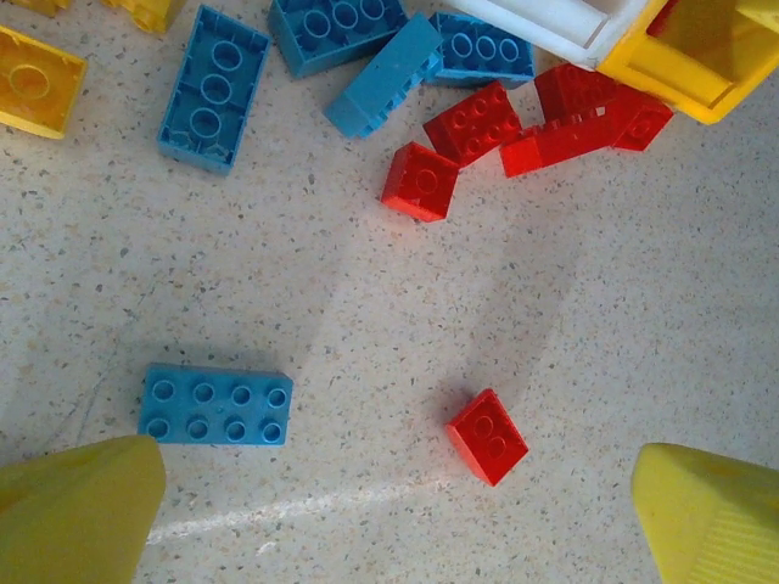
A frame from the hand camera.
**Question:** The blue brick at pixel <192, 404>, left or right of the fingertips, and how much (meters)? Use a full sentence.
**Answer:** The TCP must translate sideways to align with the blue brick at pixel <192, 404>, by 0.089 m left.

**Question:** how much left or right till im lined up with the long yellow lego at pixel <41, 78>
Answer in meters. Use a full sentence.
**Answer:** The lateral offset of the long yellow lego at pixel <41, 78> from the gripper fingertips is 0.138 m left.

**Question:** My hand camera: how far up or down to the long yellow lego at pixel <41, 78> from my aim (meters)? Use a full sentence.
**Answer:** In the tool frame, the up-or-down offset from the tool line to the long yellow lego at pixel <41, 78> is 0.064 m up.

